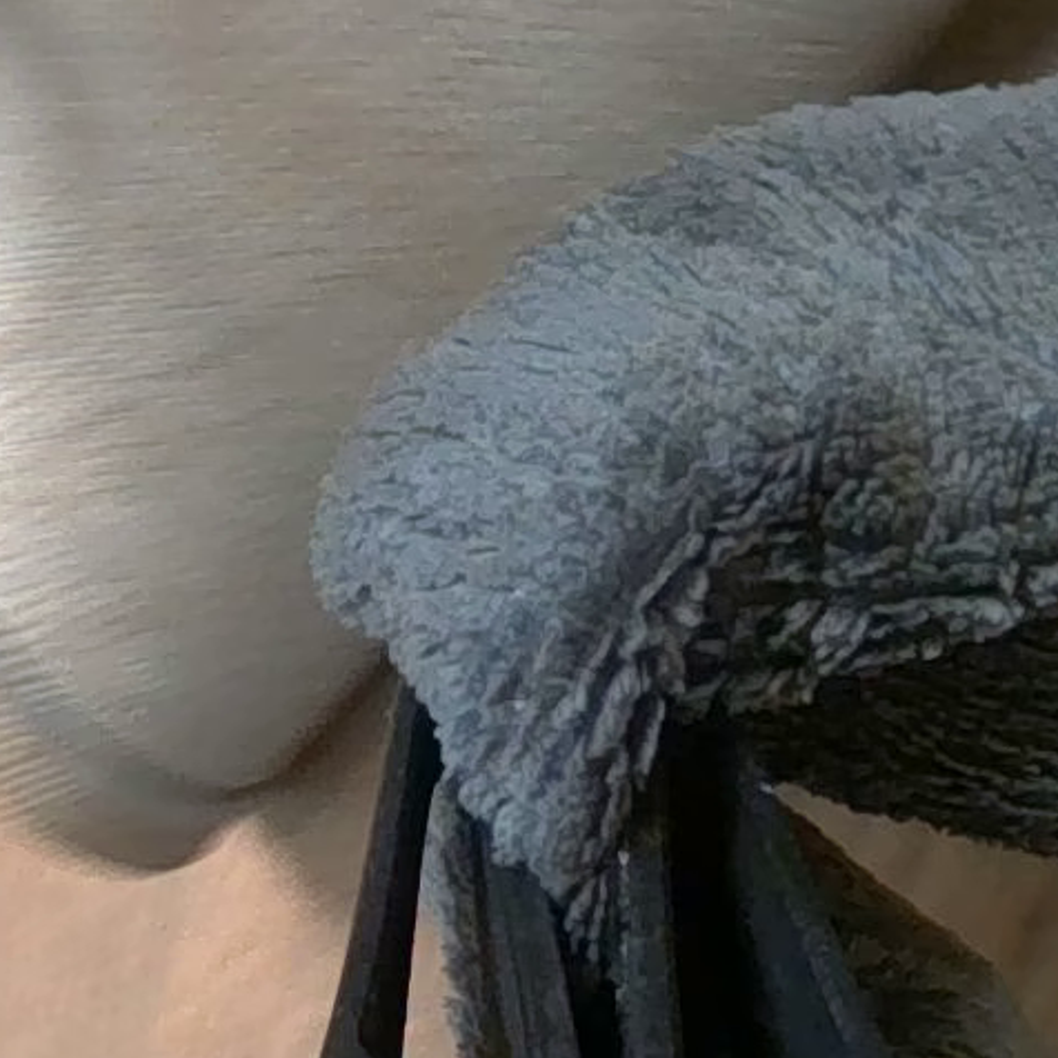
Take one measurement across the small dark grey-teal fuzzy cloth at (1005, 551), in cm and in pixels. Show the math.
Physical size ≈ 7.0 cm
Endpoints: (979, 90), (1022, 846)
Size in the image = √((1022 - 979)² + (846 - 90)²) = 757 px
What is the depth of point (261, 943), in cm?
38.9
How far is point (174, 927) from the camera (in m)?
0.415
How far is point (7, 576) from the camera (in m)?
0.243
